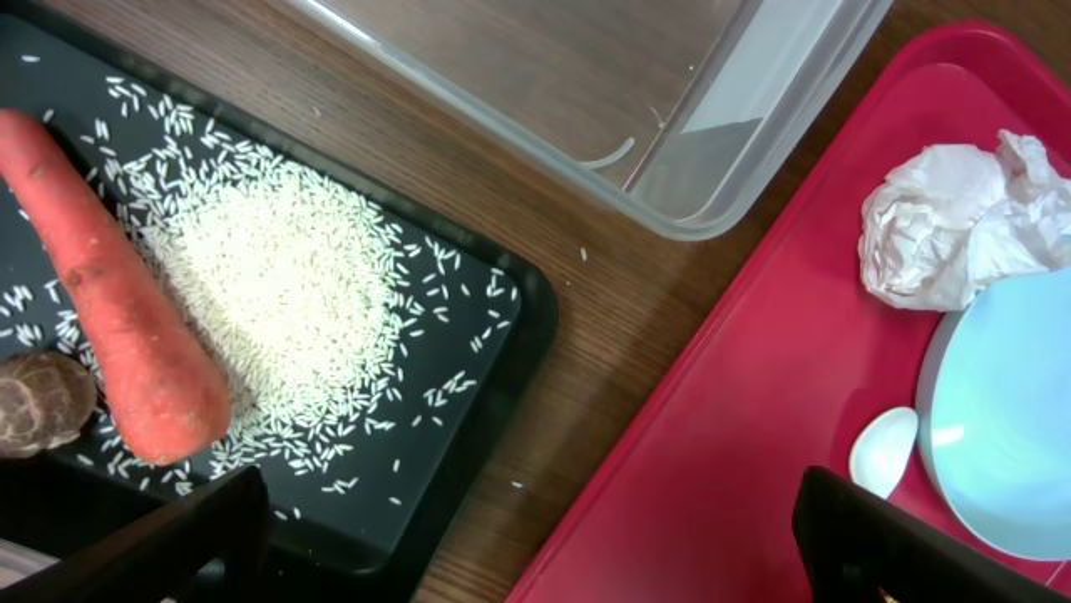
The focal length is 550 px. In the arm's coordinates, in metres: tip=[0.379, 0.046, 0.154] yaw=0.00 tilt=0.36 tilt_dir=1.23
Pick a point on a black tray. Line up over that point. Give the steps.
Black tray: at (486, 417)
Where the gripper would land: (489, 333)
Error right in the image ~ -0.002 m
Error up in the image ~ -0.041 m
Image right, in the arm's axes = (cos(yaw), sin(yaw)) = (cos(0.00), sin(0.00)) = (1.000, 0.000)
Image up, in the arm's axes = (-sin(yaw), cos(yaw)) = (0.000, 1.000)
Move = error right * image right + error up * image up = -0.002 * (1.000, 0.000) + (-0.041) * (0.000, 1.000) = (-0.002, -0.041) m
Target = tip + move = (0.379, 0.046) + (-0.002, -0.041) = (0.377, 0.005) m
Length of the move = sqrt((-0.002)**2 + (-0.041)**2) = 0.041 m
Lined up to begin with (within 0.02 m)? 0.041 >= 0.02, so no
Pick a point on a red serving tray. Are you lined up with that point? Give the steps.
Red serving tray: at (720, 438)
Where the gripper would land: (489, 333)
Error right in the image ~ 0.119 m
Error up in the image ~ -0.056 m
Image right, in the arm's axes = (cos(yaw), sin(yaw)) = (cos(0.00), sin(0.00)) = (1.000, 0.000)
Image up, in the arm's axes = (-sin(yaw), cos(yaw)) = (0.000, 1.000)
Move = error right * image right + error up * image up = 0.119 * (1.000, 0.000) + (-0.056) * (0.000, 1.000) = (0.119, -0.056) m
Target = tip + move = (0.379, 0.046) + (0.119, -0.056) = (0.498, -0.010) m
Length of the move = sqrt(0.119**2 + (-0.056)**2) = 0.132 m
Lined up (within 0.02 m)? 0.132 >= 0.02, so no
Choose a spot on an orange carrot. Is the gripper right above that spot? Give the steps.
Orange carrot: at (116, 319)
Where the gripper would land: (489, 333)
Error right in the image ~ -0.144 m
Error up in the image ~ 0.012 m
Image right, in the arm's axes = (cos(yaw), sin(yaw)) = (cos(0.00), sin(0.00)) = (1.000, 0.000)
Image up, in the arm's axes = (-sin(yaw), cos(yaw)) = (0.000, 1.000)
Move = error right * image right + error up * image up = -0.144 * (1.000, 0.000) + 0.012 * (0.000, 1.000) = (-0.144, 0.012) m
Target = tip + move = (0.379, 0.046) + (-0.144, 0.012) = (0.235, 0.058) m
Length of the move = sqrt((-0.144)**2 + 0.012**2) = 0.144 m
Lined up (within 0.02 m)? 0.144 >= 0.02, so no
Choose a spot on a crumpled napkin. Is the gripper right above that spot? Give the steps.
Crumpled napkin: at (946, 218)
Where the gripper would land: (489, 333)
Error right in the image ~ 0.206 m
Error up in the image ~ 0.056 m
Image right, in the arm's axes = (cos(yaw), sin(yaw)) = (cos(0.00), sin(0.00)) = (1.000, 0.000)
Image up, in the arm's axes = (-sin(yaw), cos(yaw)) = (0.000, 1.000)
Move = error right * image right + error up * image up = 0.206 * (1.000, 0.000) + 0.056 * (0.000, 1.000) = (0.206, 0.056) m
Target = tip + move = (0.379, 0.046) + (0.206, 0.056) = (0.585, 0.102) m
Length of the move = sqrt(0.206**2 + 0.056**2) = 0.213 m
Lined up (within 0.02 m)? 0.213 >= 0.02, so no
